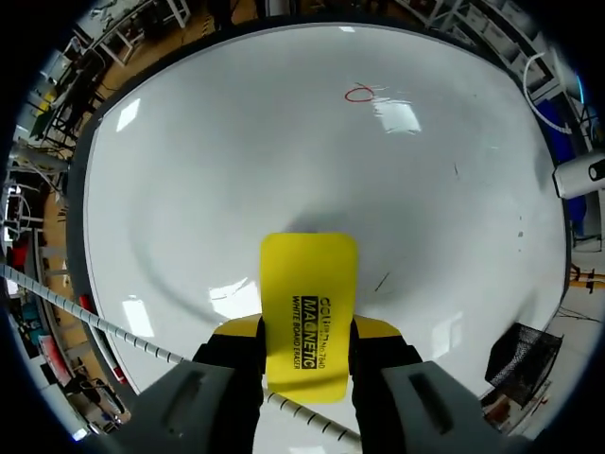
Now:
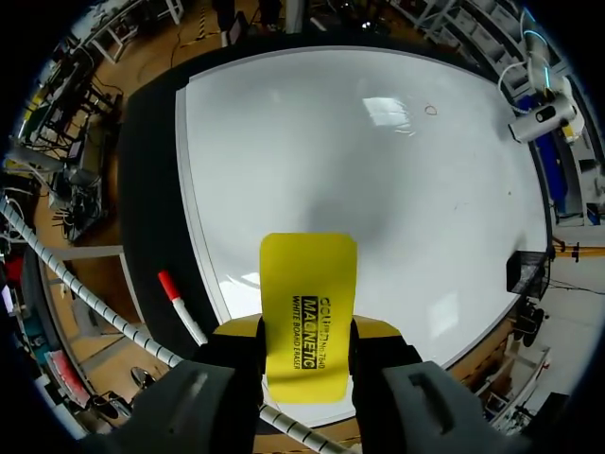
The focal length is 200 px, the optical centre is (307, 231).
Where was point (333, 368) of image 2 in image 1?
moved
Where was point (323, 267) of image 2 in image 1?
moved
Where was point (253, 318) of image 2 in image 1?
on the gripper
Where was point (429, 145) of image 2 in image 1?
[336, 159]
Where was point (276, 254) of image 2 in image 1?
moved
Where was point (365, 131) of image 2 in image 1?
[208, 158]
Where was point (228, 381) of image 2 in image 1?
on the gripper
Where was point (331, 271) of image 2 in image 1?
moved
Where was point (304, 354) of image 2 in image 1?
moved
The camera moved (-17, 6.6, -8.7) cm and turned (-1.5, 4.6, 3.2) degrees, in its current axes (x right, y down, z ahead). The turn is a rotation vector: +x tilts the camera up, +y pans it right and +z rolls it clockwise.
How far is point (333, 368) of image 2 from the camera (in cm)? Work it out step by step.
In image 1: it moved, so can't triangulate
Estimated depth ≈ 8.7 cm
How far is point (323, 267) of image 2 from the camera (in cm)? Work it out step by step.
In image 1: it moved, so can't triangulate
Estimated depth ≈ 9.4 cm
